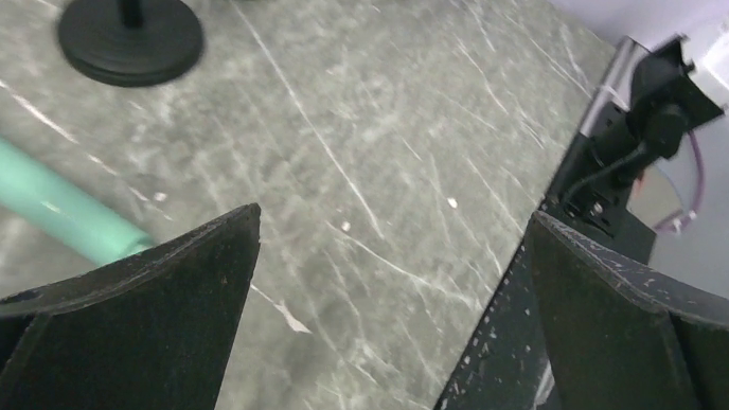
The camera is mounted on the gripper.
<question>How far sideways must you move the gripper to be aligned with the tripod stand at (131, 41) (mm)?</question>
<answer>234 millimeters left</answer>
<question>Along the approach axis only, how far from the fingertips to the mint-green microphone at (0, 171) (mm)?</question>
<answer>approximately 93 millimeters</answer>
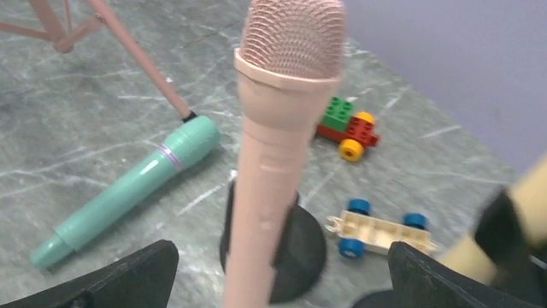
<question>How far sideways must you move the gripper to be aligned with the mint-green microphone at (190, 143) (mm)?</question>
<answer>112 millimeters left</answer>
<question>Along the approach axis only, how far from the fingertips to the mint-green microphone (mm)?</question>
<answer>approximately 238 millimeters</answer>
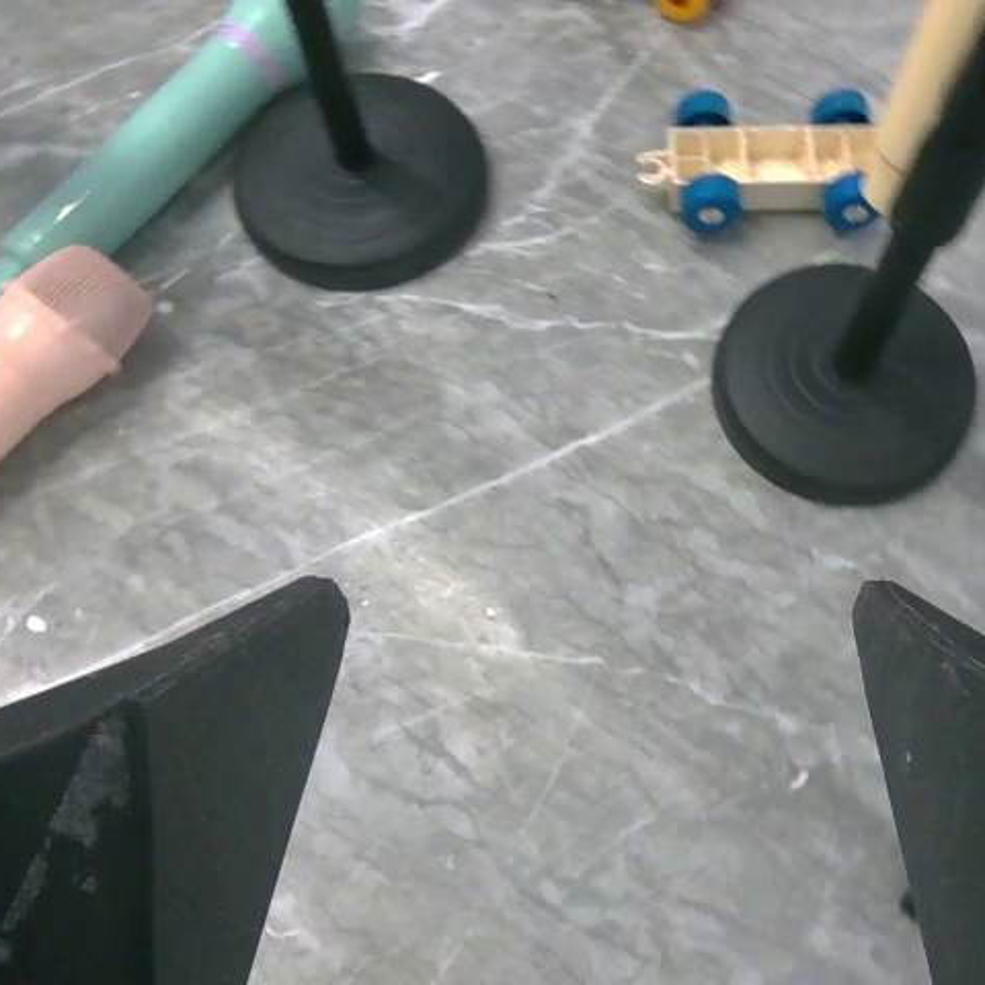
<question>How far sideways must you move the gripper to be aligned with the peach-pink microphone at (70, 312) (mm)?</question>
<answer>208 millimeters left</answer>
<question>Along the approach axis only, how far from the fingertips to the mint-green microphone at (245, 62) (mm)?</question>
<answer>approximately 321 millimeters</answer>
